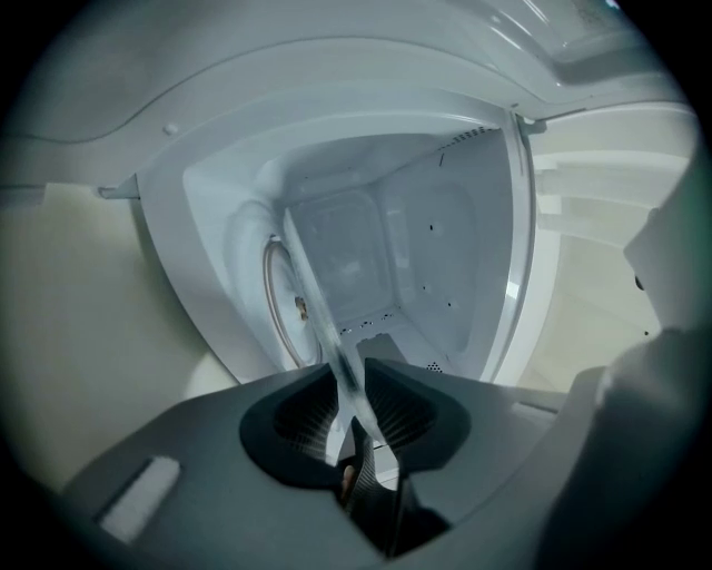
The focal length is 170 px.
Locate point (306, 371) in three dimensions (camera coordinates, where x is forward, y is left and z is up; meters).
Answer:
(0.081, 0.025, -0.046)

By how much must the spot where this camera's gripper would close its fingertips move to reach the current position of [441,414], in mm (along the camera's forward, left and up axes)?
(-67, -21, 10)

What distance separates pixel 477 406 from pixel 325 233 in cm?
26.4

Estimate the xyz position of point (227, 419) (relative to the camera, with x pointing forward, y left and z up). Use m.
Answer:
(0.040, 0.043, -0.046)

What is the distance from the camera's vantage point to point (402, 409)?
64mm

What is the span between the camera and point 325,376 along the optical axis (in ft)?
0.264

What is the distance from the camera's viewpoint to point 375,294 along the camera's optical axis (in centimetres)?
29.8

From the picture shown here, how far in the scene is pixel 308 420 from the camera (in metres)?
0.066

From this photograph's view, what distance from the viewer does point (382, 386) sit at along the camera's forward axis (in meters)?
0.079

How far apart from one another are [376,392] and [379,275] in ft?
0.738

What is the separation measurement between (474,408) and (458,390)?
0.43 inches

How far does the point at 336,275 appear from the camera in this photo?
0.284 metres

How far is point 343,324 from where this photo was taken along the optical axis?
0.317 metres

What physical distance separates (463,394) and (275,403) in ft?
0.230

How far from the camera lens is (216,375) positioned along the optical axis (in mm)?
100

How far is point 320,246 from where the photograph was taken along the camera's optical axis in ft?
0.870

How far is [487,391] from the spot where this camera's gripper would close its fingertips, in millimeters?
77

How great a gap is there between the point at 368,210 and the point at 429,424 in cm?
26.3

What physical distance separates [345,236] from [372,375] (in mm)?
223

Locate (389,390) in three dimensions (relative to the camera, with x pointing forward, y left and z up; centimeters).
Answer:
(7.3, -1.7, -5.2)
